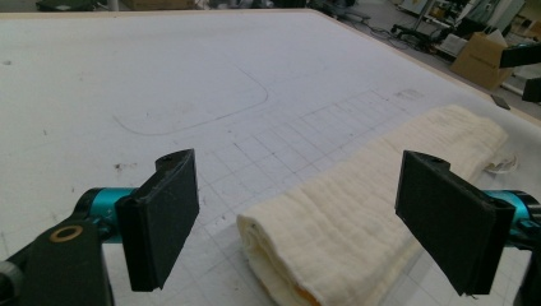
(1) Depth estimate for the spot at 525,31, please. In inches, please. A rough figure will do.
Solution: Estimated at 121 in.
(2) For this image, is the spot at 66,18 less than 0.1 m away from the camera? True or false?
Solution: False
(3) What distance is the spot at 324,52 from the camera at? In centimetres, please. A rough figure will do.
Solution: Roughly 41 cm.
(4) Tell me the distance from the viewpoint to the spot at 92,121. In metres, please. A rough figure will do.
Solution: The depth is 0.20 m.
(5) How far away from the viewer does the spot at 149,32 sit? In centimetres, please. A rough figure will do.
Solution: Roughly 33 cm.
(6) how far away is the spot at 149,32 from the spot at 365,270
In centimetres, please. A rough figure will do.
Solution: 34 cm or so.
